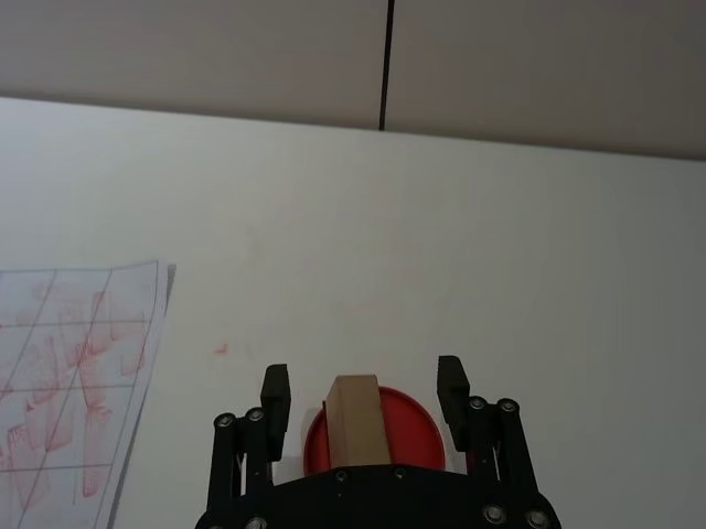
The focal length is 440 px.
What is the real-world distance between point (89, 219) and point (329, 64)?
0.203 metres

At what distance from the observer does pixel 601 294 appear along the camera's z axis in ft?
0.900

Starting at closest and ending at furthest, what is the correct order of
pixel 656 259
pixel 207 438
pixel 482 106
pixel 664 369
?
pixel 207 438, pixel 664 369, pixel 656 259, pixel 482 106

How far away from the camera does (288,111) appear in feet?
1.179

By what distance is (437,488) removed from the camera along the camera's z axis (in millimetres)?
105

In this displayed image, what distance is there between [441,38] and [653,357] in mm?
244

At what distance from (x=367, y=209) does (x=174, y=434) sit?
0.182 meters

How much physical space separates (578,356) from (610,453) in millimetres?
53

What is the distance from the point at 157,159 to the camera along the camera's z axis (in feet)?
1.075

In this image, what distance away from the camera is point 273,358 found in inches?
9.74

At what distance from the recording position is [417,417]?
0.708ft

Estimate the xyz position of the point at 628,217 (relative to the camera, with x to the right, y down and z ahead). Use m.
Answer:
(0.196, -0.033, 0.306)

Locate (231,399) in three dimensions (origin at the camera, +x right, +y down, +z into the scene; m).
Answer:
(-0.065, 0.073, 0.234)

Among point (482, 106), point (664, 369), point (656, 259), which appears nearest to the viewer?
point (664, 369)

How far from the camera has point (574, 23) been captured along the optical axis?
277 mm

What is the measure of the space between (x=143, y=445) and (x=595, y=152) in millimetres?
367

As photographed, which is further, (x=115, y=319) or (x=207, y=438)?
(x=115, y=319)

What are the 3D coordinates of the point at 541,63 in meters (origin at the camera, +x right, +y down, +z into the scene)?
(0.131, -0.140, 0.300)

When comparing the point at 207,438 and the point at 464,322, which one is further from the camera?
the point at 464,322

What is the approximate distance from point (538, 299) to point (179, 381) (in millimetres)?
219

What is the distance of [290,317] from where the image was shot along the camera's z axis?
261 mm

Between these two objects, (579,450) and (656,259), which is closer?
(579,450)

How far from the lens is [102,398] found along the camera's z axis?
0.231 meters
